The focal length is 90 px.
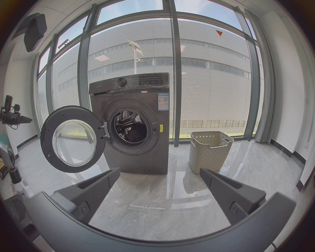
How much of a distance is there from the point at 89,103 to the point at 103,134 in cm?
109.8

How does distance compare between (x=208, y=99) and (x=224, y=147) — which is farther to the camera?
(x=208, y=99)

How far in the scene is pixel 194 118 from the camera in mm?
1163

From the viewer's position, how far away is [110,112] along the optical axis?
0.558m

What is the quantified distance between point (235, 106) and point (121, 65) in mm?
1843

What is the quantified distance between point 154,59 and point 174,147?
1.229 meters

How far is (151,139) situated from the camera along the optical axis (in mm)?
614

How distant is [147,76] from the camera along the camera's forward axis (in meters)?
0.470

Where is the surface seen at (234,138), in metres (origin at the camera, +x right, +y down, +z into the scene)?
(1.399, 0.226, 1.221)

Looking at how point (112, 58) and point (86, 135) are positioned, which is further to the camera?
point (112, 58)

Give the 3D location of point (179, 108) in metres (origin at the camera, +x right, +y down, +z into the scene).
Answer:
(0.270, -0.219, 1.024)

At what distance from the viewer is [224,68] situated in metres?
0.885

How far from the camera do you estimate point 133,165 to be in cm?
70.4

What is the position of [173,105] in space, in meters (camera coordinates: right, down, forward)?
(0.210, -0.272, 1.106)

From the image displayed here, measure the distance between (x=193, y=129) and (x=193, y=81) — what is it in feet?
2.161

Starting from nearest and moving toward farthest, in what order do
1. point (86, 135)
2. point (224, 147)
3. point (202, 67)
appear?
1. point (86, 135)
2. point (224, 147)
3. point (202, 67)

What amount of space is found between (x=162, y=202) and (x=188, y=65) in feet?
4.713

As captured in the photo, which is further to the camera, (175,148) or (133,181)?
(175,148)

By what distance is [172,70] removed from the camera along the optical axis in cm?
99.7

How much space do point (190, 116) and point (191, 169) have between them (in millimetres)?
685

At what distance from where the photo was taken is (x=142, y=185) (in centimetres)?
62.5

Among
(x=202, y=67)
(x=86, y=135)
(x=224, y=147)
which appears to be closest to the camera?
(x=86, y=135)

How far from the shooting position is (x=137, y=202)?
479 millimetres
